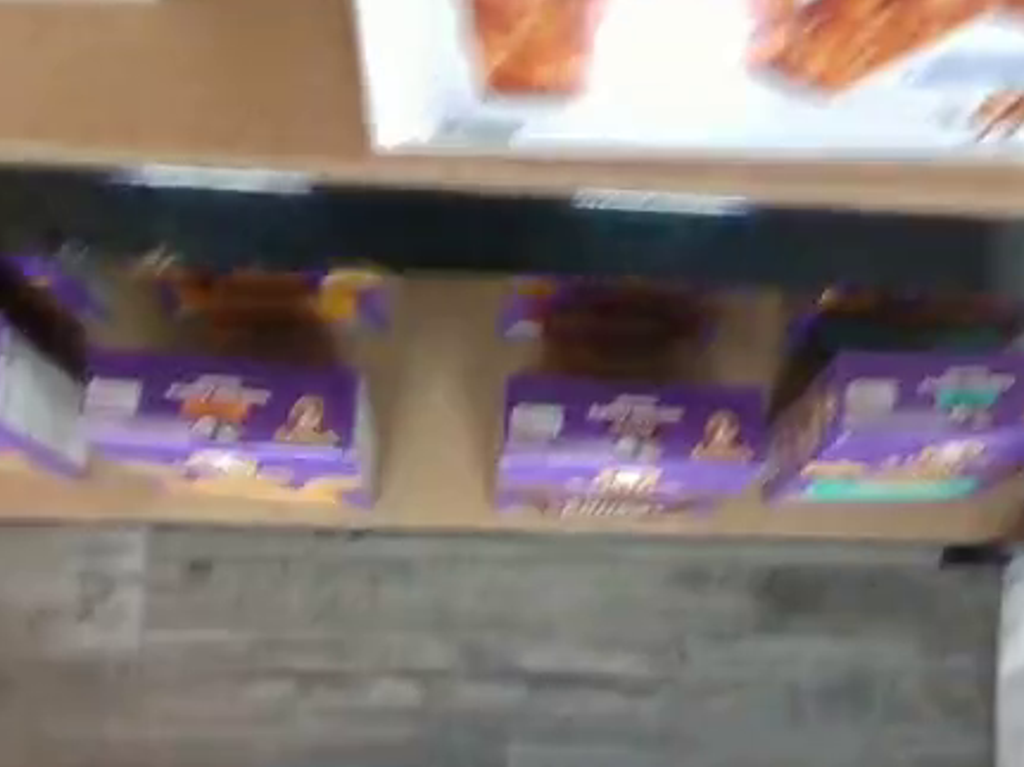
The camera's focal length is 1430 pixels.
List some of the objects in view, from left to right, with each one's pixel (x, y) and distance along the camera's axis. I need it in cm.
1. purple snack box: [215, 426]; 72.9 cm
2. purple snack box: [571, 447]; 74.1 cm

